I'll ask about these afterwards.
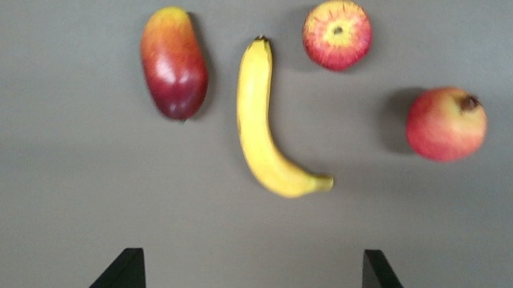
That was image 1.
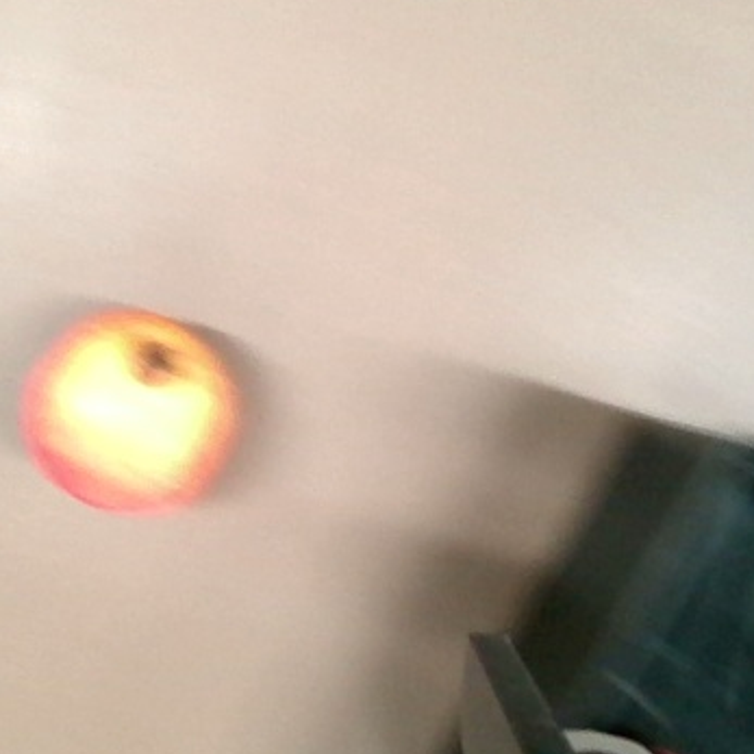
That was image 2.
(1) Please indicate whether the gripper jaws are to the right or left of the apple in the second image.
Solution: right
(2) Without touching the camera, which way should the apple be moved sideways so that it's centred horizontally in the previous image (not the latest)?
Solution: left
